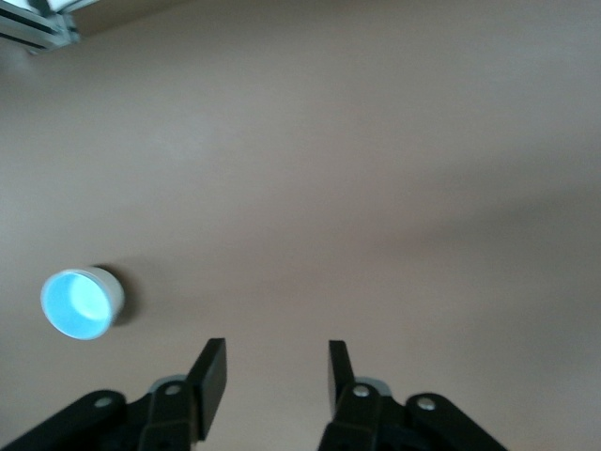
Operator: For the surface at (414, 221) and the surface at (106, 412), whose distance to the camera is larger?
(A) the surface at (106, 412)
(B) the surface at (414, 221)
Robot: B
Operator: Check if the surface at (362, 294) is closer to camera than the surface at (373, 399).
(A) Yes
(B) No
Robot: B
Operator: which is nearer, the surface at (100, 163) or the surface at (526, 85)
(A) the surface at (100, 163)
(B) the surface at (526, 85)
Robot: B
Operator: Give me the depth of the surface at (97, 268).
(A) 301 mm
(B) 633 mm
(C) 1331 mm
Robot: B
